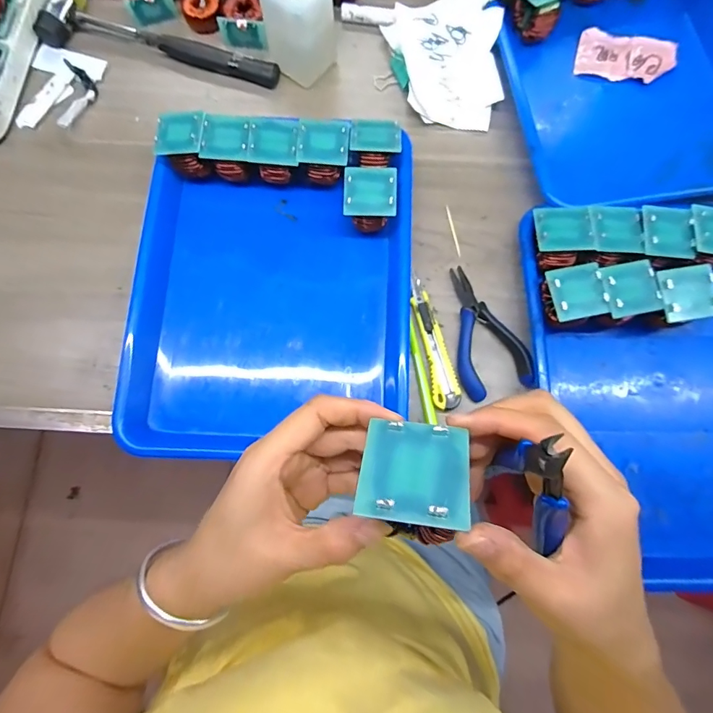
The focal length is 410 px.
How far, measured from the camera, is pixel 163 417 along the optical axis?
0.369m

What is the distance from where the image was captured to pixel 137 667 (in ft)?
0.949

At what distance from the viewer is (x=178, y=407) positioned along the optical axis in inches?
14.75

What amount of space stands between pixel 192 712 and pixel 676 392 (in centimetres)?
44.1

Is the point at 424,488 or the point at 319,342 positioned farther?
the point at 319,342

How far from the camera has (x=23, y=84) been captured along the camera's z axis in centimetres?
45.5

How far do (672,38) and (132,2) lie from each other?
612 millimetres

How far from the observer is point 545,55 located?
1.515 ft

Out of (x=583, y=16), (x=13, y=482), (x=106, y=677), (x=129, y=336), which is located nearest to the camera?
(x=106, y=677)

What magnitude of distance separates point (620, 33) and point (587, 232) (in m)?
0.315

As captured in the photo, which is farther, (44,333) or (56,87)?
(56,87)

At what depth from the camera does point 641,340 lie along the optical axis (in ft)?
1.269

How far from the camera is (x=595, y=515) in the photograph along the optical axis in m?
0.161

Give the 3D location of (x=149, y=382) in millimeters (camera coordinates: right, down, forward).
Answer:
(-189, 24, 374)

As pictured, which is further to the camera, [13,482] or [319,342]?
[13,482]

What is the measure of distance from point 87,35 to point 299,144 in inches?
13.04

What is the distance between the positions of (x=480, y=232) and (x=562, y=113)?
177 millimetres

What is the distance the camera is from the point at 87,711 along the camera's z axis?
0.265 m

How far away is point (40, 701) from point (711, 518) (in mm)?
516

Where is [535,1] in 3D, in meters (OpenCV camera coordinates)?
(0.183, -0.364, 0.419)

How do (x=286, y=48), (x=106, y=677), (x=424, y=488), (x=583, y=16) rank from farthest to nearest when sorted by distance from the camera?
1. (x=583, y=16)
2. (x=286, y=48)
3. (x=106, y=677)
4. (x=424, y=488)

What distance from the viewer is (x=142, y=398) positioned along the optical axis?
1.203ft

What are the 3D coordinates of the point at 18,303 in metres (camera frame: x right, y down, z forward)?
(-0.337, -0.053, 0.408)
